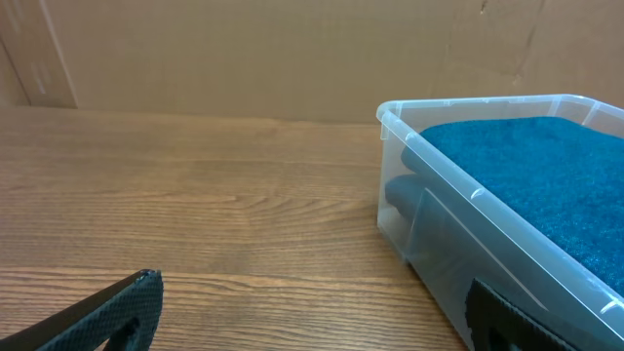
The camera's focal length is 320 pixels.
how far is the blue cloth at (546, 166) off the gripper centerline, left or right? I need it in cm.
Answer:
right by 17.8
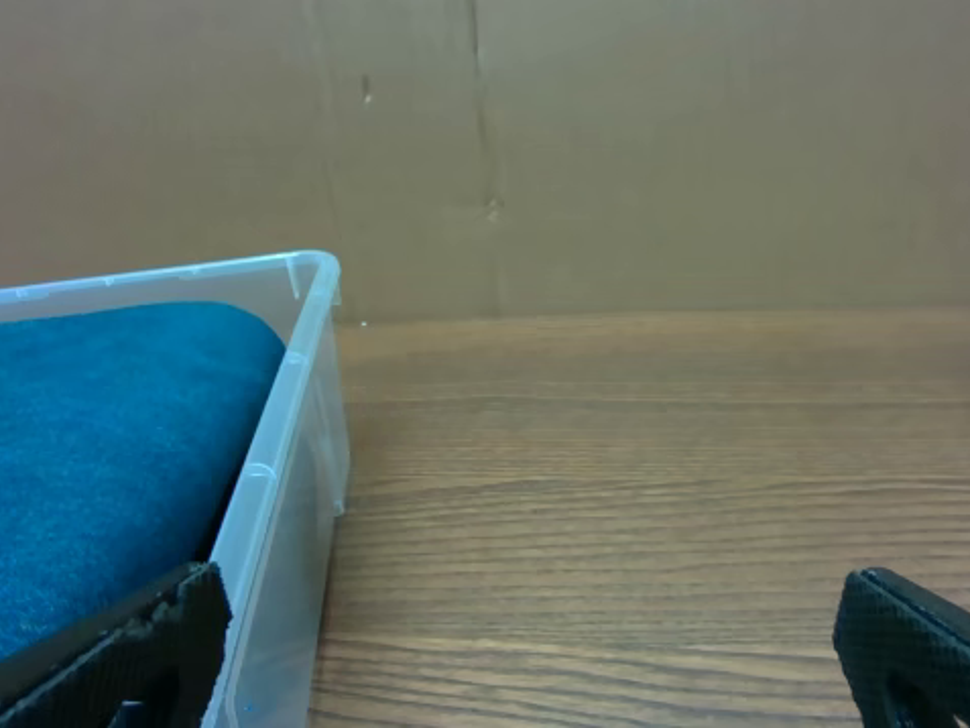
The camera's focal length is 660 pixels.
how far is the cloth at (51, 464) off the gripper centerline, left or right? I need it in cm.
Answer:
left by 15.6
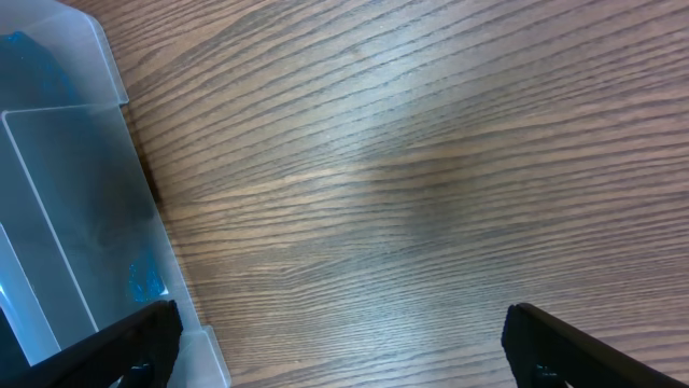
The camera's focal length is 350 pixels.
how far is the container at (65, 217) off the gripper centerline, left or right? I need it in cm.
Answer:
left by 18.1
